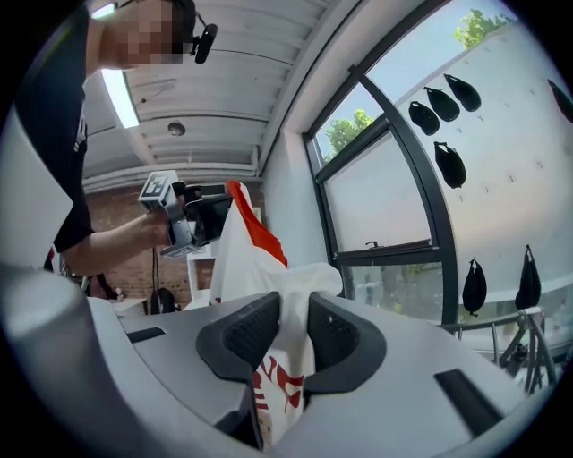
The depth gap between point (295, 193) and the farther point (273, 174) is 53cm.
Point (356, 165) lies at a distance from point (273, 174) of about 117cm.
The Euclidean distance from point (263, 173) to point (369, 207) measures 193cm.
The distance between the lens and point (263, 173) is 227cm.
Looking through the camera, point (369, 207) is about 90cm away.
